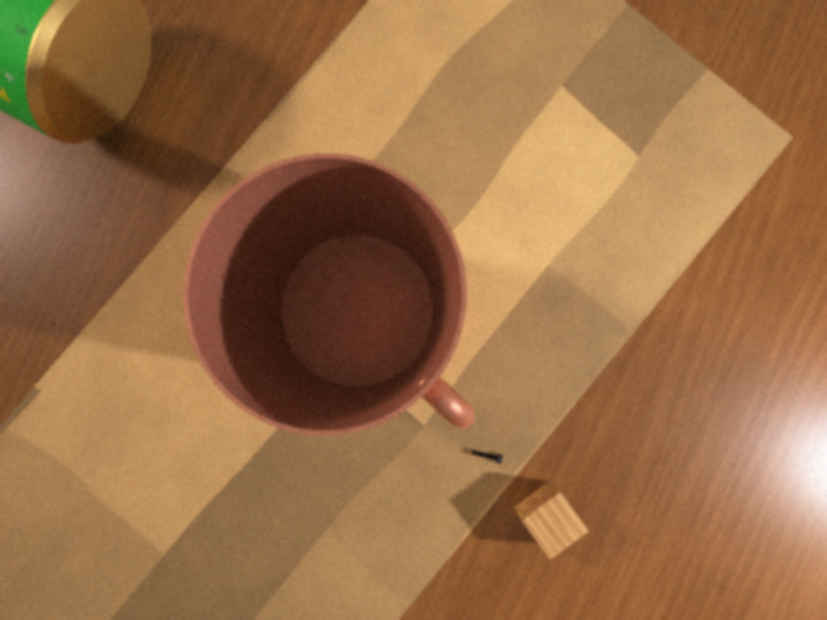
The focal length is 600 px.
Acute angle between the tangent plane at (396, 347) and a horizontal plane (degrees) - 0 deg
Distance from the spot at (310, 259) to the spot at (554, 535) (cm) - 19.6cm
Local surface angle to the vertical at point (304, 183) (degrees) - 1 deg
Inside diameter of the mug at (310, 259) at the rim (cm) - 9.6cm
